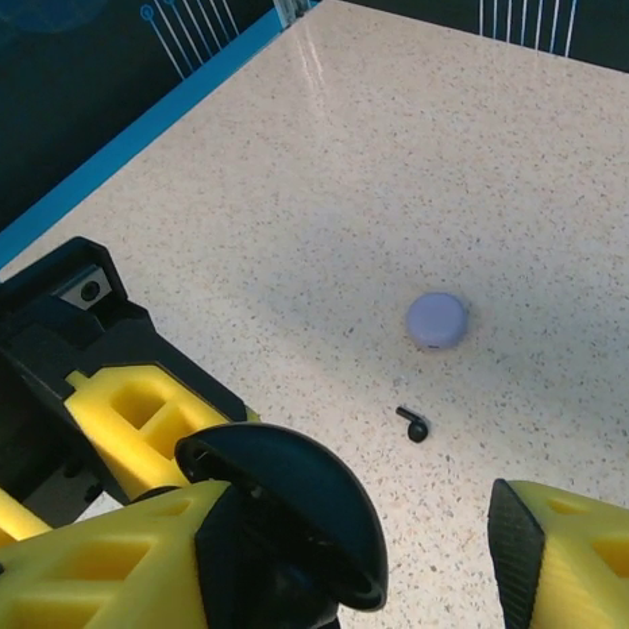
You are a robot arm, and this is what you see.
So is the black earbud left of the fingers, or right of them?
Right
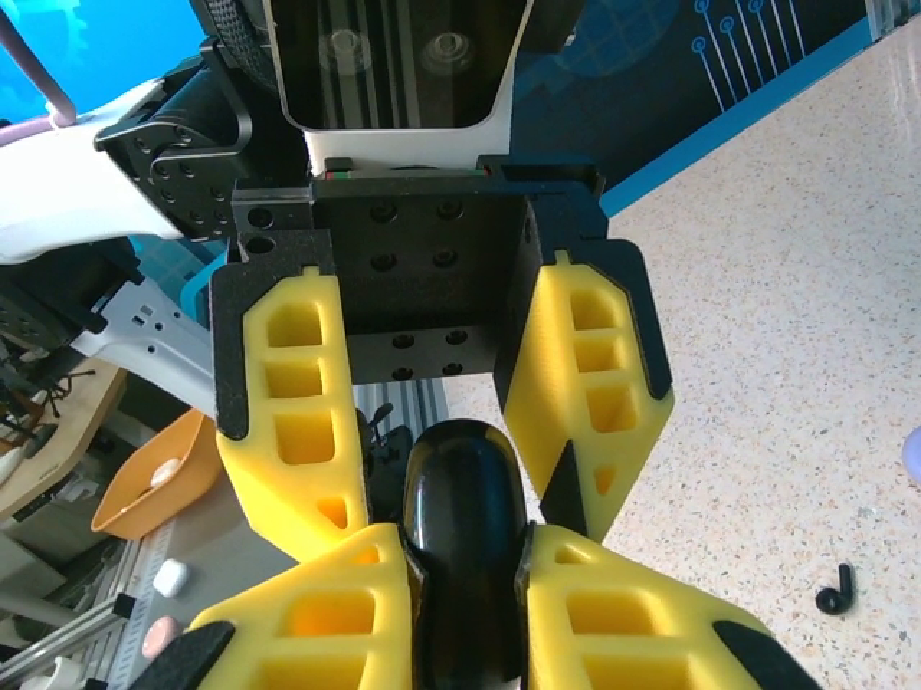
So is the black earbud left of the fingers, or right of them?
Right
